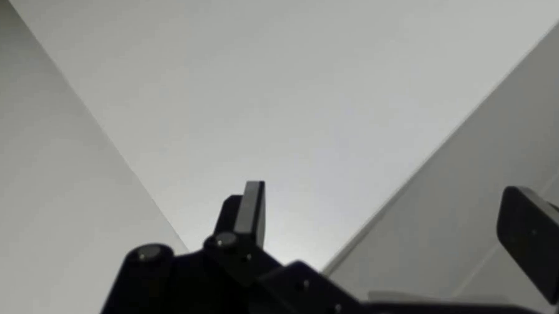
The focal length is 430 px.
As seen in the photo, which lies farther from the camera: the spot at 20,40 or the spot at 547,182? the spot at 20,40
Quick one: the spot at 65,251 or the spot at 40,157, which is farther out from the camera? the spot at 40,157
Give me the depth of the spot at 549,196. (Unit: cm) about 45.7 centimeters
the camera and the spot at 52,216 less than 70 centimeters apart? Reply YES or NO. YES
